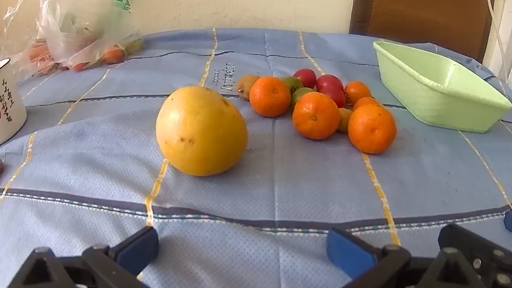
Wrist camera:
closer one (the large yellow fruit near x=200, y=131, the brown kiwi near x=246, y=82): large yellow fruit
